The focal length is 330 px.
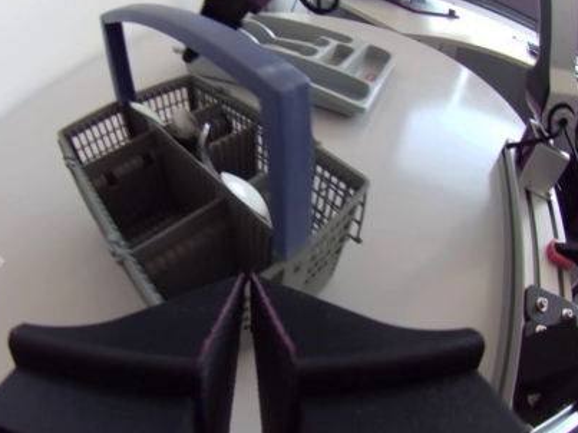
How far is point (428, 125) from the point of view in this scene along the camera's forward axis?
1.573 feet

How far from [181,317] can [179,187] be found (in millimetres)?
241

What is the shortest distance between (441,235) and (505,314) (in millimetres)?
116

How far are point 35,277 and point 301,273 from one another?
27.4 cm

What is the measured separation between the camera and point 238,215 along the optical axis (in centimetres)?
22.9

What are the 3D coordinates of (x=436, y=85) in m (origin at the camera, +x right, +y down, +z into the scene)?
(0.317, -0.265, 0.593)

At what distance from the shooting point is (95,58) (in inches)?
24.96

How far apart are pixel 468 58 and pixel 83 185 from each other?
2293 mm

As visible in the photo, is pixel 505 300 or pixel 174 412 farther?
pixel 505 300

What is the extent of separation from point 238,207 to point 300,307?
0.158 m

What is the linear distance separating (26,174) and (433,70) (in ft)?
2.693

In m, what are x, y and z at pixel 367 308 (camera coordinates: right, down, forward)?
(0.071, 0.082, 0.276)

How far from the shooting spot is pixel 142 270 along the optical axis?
7.65 inches

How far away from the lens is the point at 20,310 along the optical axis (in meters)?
0.232

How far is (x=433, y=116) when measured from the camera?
1.641 feet

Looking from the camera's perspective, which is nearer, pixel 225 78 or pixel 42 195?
pixel 42 195

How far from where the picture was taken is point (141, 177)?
0.280m

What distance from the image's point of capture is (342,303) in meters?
0.279

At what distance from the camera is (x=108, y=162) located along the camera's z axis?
250 millimetres

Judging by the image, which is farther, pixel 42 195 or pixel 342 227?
pixel 42 195

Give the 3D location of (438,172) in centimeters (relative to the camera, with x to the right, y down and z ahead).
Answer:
(20.3, -5.5, 40.5)

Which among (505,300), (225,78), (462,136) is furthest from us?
(225,78)

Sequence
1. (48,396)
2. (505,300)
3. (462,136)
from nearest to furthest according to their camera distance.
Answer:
(48,396) → (505,300) → (462,136)
